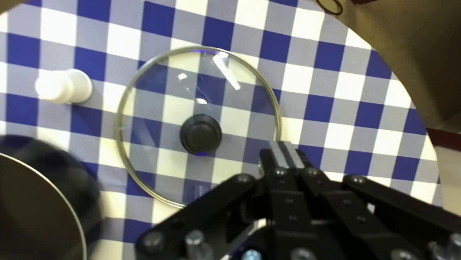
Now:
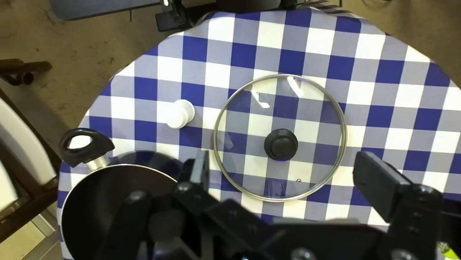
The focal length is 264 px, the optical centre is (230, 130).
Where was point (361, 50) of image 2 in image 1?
[298, 28]
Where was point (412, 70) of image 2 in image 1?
[353, 57]
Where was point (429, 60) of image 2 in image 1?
[370, 47]
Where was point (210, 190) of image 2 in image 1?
[111, 194]
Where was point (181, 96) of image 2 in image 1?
[74, 65]
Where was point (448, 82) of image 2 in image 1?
[390, 74]
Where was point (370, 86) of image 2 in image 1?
[308, 72]
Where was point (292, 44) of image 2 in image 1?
[219, 11]
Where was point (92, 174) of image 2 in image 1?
out of view
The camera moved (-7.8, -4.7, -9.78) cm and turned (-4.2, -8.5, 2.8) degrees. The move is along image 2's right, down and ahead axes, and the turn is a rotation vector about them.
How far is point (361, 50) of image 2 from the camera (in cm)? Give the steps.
Same point in image 1: (298, 28)
Lens distortion: small
With the camera's turn undone = (298, 28) rotated by (4.2, 8.5, -2.8) degrees = (339, -5)
Disparity in y = -5 - 50 = -55 px
Pixels from centre = -5 - 130 = -135 px
Depth = (focal length * move down - pixels from centre * move ahead) / disparity = (264 * (-4.7) - (-135) * (-9.78)) / (-55) = (-1240.8 - 1320.3) / (-55) = -2561.1 / (-55) = 46.6 cm
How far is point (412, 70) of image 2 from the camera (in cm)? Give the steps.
Same point in image 1: (353, 57)
Lens distortion: small
With the camera's turn undone = (353, 57) rotated by (4.2, 8.5, -2.8) degrees = (404, 21)
Disparity in y = 21 - 70 = -49 px
Pixels from centre = 21 - 130 = -109 px
Depth = (focal length * move down - pixels from centre * move ahead) / disparity = (264 * (-4.7) - (-109) * (-9.78)) / (-49) = (-1240.8 - 1066.02) / (-49) = -2306.82 / (-49) = 47.1 cm
